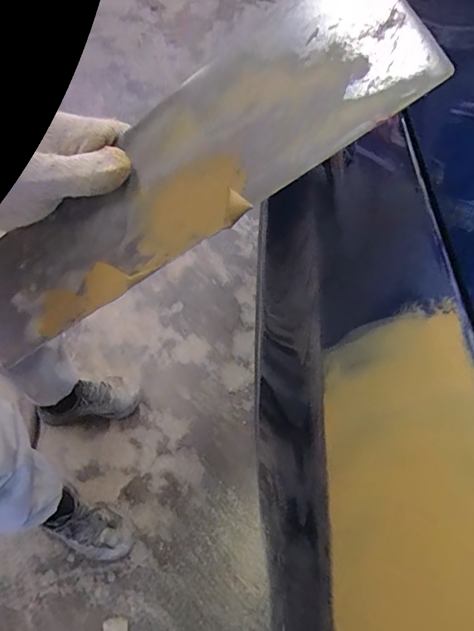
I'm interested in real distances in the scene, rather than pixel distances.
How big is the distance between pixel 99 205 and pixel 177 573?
98.6 cm

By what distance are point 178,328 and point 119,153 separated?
102.7cm

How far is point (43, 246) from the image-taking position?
305 mm

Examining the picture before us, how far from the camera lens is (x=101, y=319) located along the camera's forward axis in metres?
1.29

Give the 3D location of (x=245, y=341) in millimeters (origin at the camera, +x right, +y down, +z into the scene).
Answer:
(24, 74, 1253)

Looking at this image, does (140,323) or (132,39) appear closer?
(140,323)

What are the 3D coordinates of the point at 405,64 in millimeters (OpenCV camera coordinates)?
(80, -119, 195)

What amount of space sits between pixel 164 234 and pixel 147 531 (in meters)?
0.98

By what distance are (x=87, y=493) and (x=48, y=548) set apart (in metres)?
0.14

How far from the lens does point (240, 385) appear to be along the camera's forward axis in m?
1.20

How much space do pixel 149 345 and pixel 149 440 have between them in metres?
0.27

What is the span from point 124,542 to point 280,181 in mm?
1018

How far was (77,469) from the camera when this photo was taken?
1.11 m

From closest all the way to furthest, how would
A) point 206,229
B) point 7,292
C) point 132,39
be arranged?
point 206,229, point 7,292, point 132,39

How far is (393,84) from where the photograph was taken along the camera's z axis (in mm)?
199

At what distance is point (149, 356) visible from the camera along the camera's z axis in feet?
4.09

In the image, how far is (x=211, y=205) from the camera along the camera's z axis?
0.805ft

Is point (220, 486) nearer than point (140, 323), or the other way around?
point (220, 486)

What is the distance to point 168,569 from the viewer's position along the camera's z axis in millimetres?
1012

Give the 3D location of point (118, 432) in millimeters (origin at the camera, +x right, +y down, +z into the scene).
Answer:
(-314, 308, 1143)

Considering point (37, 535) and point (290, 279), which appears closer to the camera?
point (290, 279)

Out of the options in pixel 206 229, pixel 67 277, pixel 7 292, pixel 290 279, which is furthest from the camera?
pixel 290 279

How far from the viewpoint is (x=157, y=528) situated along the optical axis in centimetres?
104.9
